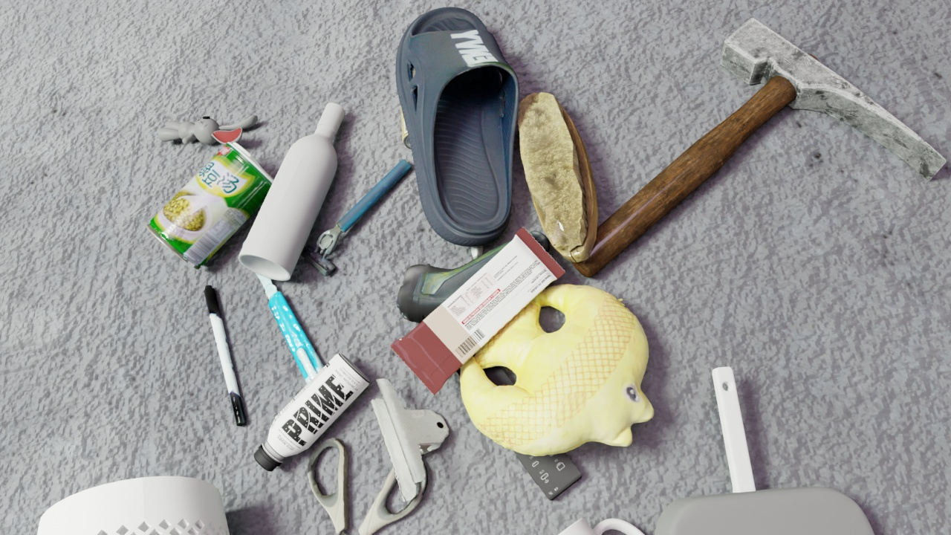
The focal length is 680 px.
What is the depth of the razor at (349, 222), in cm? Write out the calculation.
Opposite edges: (412, 166), (313, 265)
Actual size across the line of sight ≈ 14.1 cm
Size in pixels = √((412 - 313)² + (265 - 166)²) = 140 px
Distance from the camera = focal length · actual size / size in pixels = 680 · 14.1 / 140 = 68.5 cm
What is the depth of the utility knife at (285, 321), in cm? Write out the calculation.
Opposite edges: (258, 273), (312, 380)
Actual size across the line of sight ≈ 11.7 cm
Size in pixels = √((312 - 258)² + (380 - 273)²) = 120 px
Distance from the camera = focal length · actual size / size in pixels = 680 · 11.7 / 120 = 66.3 cm
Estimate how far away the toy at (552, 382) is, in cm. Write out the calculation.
Opposite edges: (460, 369), (646, 369)
Actual size across the line of sight ≈ 15.4 cm
Size in pixels = 646 - 460 = 186 px
Distance from the camera = focal length · actual size / size in pixels = 680 · 15.4 / 186 = 56.3 cm
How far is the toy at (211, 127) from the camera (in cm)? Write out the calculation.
Opposite edges: (158, 129), (250, 128)
Actual size across the line of sight ≈ 10.2 cm
Size in pixels = √((250 - 158)² + (129 - 128)²) = 92 px
Distance from the camera = focal length · actual size / size in pixels = 680 · 10.2 / 92 = 75.4 cm
